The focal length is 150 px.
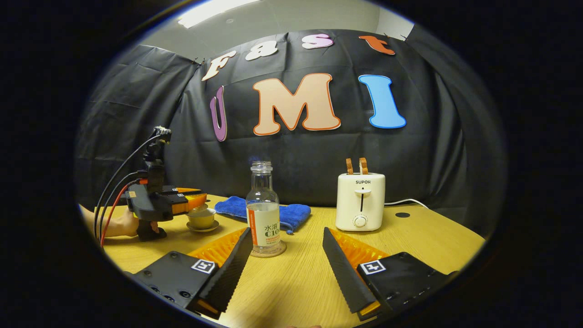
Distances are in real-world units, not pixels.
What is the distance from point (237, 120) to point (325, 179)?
55.1cm

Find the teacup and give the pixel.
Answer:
(202,219)

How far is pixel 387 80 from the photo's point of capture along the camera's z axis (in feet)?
1.470

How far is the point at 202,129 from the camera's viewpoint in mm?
744

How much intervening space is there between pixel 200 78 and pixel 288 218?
1261 millimetres

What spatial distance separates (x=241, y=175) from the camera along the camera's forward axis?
716 mm

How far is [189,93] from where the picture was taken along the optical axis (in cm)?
78.6

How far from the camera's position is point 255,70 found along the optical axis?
2.090ft

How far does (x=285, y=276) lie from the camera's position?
183 mm

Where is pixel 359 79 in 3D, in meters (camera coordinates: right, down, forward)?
(0.308, -0.460, 0.493)

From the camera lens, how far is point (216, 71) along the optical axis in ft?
2.410

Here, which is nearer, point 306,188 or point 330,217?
point 330,217

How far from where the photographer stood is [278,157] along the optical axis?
2.097 feet

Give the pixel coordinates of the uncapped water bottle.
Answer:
(263, 213)

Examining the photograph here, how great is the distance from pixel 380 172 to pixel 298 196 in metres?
0.378

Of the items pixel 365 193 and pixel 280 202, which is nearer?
pixel 365 193

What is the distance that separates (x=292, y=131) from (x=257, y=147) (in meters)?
0.190

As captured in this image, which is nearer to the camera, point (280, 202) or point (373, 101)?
point (373, 101)

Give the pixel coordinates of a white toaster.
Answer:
(360, 202)

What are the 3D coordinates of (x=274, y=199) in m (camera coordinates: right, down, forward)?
(-0.033, 0.067, 0.267)
